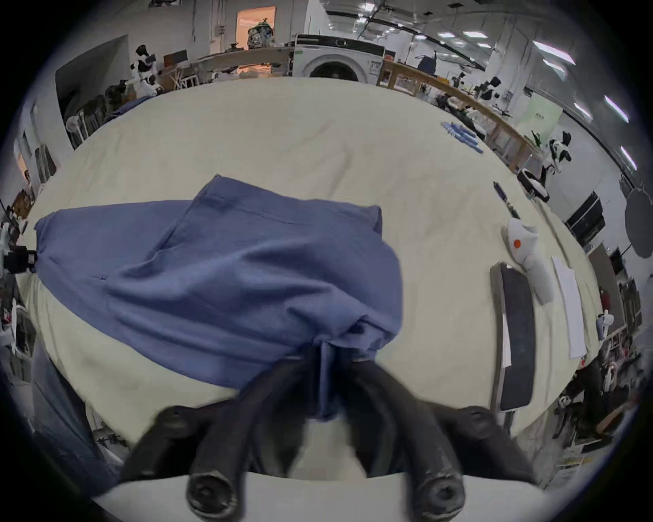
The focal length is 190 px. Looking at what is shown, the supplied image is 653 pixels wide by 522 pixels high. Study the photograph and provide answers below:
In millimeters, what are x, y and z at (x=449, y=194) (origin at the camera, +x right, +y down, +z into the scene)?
(171, -92, 225)

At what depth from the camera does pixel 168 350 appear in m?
0.083

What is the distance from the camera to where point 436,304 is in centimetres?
14.6

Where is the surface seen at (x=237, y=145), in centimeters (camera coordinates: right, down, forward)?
(-12.6, -16.4, 22.5)

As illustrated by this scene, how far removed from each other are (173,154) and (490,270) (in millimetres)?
470

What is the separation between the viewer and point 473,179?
276mm

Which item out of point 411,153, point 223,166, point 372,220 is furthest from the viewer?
point 411,153

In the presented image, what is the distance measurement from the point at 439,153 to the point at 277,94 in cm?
42.3

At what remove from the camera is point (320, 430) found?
8.8 centimetres

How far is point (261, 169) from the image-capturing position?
20.1 centimetres

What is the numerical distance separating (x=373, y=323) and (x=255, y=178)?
186mm

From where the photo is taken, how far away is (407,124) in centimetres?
35.3

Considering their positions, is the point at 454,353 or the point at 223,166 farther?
the point at 223,166

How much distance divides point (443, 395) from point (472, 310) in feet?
0.274

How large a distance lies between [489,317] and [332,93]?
0.626 metres

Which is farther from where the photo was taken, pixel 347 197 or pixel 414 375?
pixel 347 197

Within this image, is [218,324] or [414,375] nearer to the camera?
[218,324]

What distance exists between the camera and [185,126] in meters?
0.258

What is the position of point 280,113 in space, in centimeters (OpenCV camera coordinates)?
(-8.7, -28.1, 29.2)

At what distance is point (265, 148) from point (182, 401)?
289mm

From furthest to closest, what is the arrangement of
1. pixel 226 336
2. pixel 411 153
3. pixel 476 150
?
pixel 476 150 → pixel 411 153 → pixel 226 336

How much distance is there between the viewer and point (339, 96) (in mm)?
409

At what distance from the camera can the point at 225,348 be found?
0.295ft
